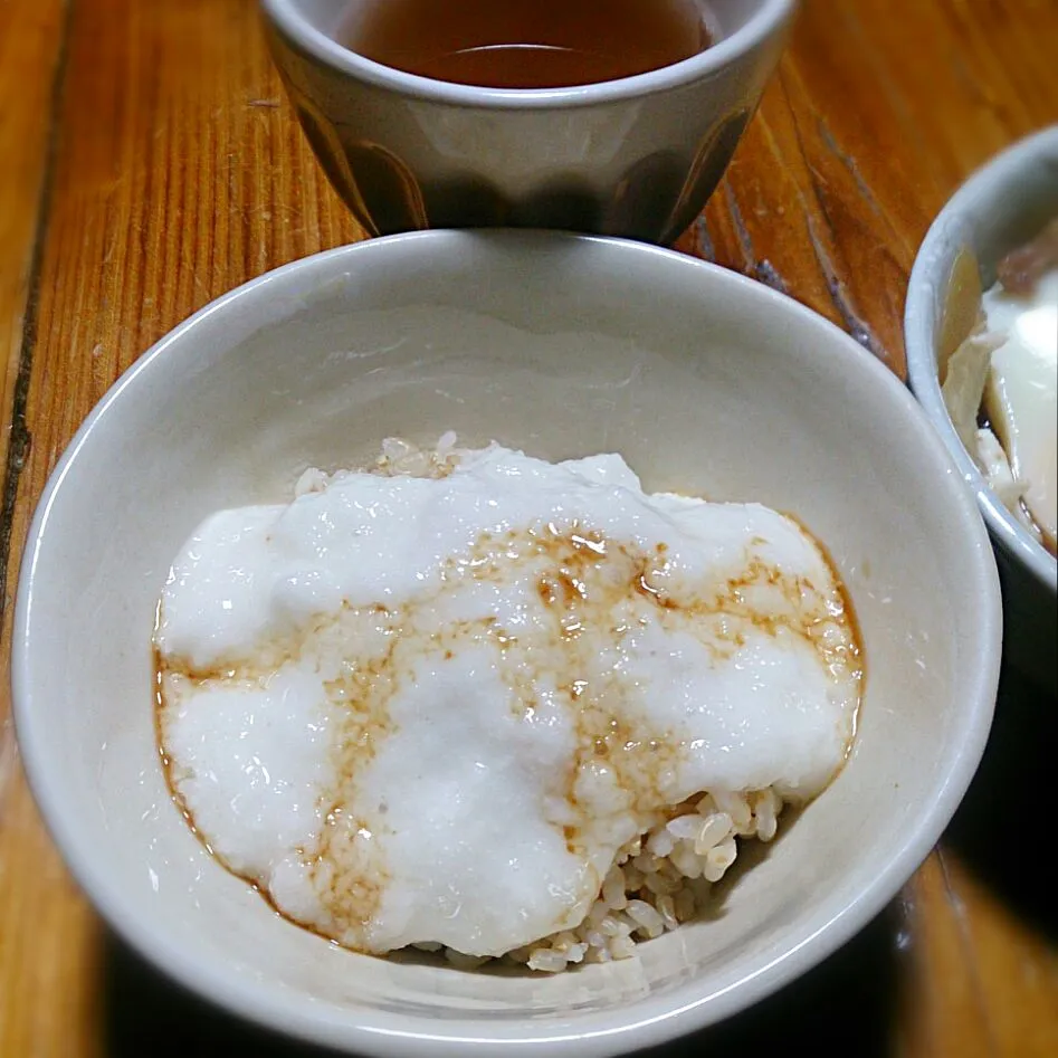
Work out how far the white food in bowl at <496, 702> is from the camera's viewpoint.
[A] 4 centimeters
[B] 7 centimeters
[C] 23 centimeters
[D] 13 centimeters
[C] 23 centimeters
20 centimeters wide hole, the white food in bowl at <496, 702> pass or not
[A] No
[B] Yes
[B] Yes
